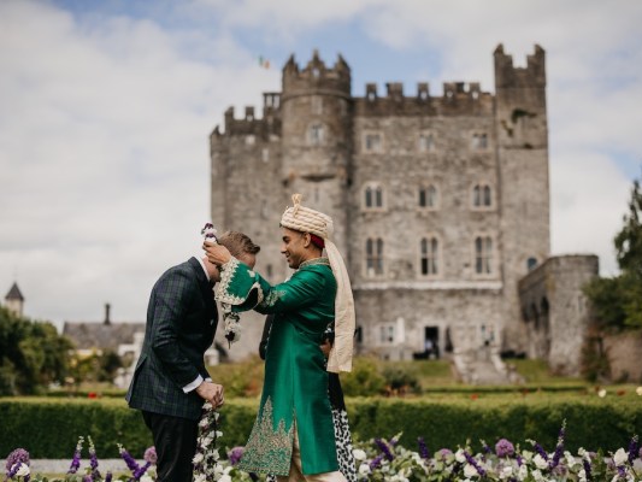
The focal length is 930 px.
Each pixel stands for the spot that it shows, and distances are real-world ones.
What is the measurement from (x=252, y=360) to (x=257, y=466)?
58.4ft

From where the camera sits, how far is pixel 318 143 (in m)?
45.4

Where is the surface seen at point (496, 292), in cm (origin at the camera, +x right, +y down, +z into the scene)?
(857, 249, 4539)

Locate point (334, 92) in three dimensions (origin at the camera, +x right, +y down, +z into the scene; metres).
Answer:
(0.66, -7.36, 46.09)

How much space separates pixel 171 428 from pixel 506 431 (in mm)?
9344

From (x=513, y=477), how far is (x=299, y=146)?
122 feet

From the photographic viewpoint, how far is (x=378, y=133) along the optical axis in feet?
155

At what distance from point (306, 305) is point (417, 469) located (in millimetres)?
3713

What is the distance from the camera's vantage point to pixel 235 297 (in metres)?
5.95

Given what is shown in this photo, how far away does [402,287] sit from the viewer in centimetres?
4571

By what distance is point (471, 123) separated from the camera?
47.1 m

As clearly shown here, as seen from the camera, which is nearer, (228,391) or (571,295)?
(228,391)

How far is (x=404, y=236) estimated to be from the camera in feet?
152

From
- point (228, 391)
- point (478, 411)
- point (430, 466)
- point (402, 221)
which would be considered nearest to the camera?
point (430, 466)

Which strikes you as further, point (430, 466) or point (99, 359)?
point (99, 359)

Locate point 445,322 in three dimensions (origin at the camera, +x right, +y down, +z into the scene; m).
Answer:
(6.04, 3.96, 45.33)

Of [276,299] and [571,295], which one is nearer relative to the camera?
[276,299]

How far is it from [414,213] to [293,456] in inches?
1605

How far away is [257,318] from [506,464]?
122 feet

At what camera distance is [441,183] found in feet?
154

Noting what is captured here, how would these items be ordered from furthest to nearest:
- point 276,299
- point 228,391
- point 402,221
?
point 402,221 → point 228,391 → point 276,299

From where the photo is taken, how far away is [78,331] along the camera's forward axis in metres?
73.2

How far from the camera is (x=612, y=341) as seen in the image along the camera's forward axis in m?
34.9
